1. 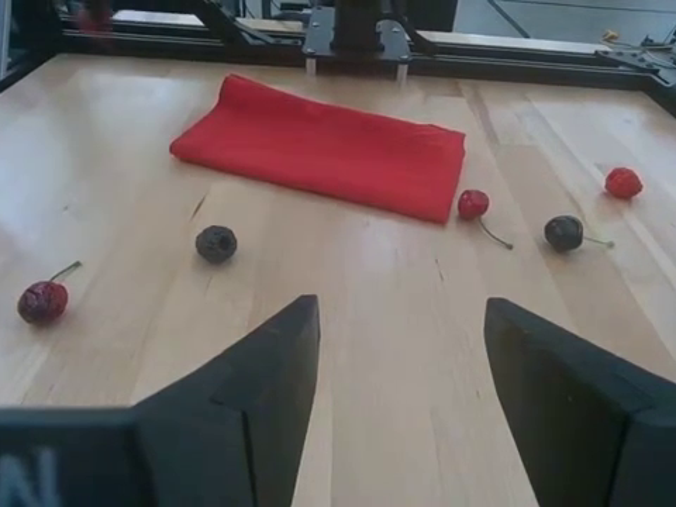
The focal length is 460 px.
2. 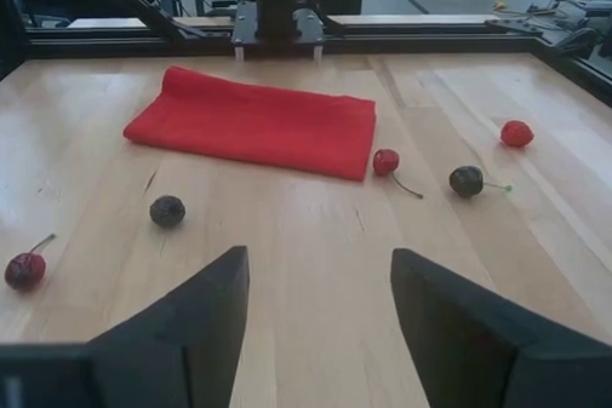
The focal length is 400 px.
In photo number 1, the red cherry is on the left.
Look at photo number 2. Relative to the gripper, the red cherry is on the right.
